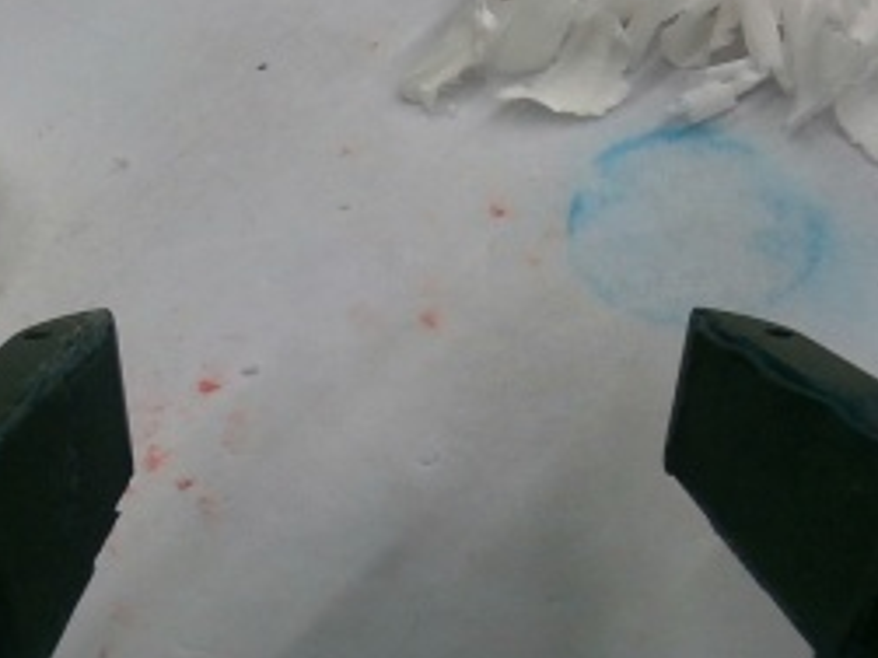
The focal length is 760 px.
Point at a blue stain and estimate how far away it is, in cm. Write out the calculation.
Position in the image: (697, 232)
Edges: (571, 244), (812, 200)
Span in the image = √((812 − 571)² + (244 − 200)²) = 245 px
Physical span ≈ 4.4 cm
Depth = focal length × physical span / span in the image = 760 × 4.4 / 245 = 13.6 cm
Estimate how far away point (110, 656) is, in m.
0.129
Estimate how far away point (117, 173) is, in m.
0.191
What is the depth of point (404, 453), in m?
0.135
